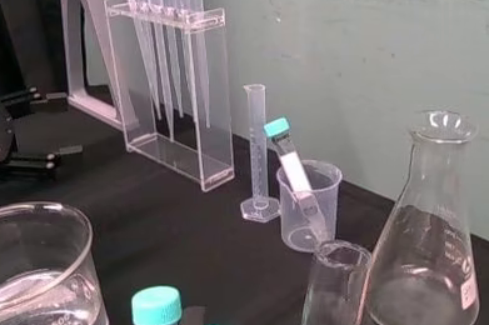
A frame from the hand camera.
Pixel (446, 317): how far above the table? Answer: Its height is 2.1 centimetres.
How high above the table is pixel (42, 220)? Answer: Its height is 11.4 centimetres.
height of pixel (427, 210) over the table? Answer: It's 9.5 centimetres up.
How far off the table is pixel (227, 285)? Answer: Its height is 0.0 centimetres.
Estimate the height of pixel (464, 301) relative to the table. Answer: It's 3.5 centimetres up.
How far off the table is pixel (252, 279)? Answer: Its height is 0.0 centimetres.
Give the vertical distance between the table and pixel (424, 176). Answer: Its height is 11.9 centimetres.
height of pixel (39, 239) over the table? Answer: Its height is 10.2 centimetres.
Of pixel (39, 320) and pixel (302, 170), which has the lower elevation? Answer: Pixel (302, 170) is lower.
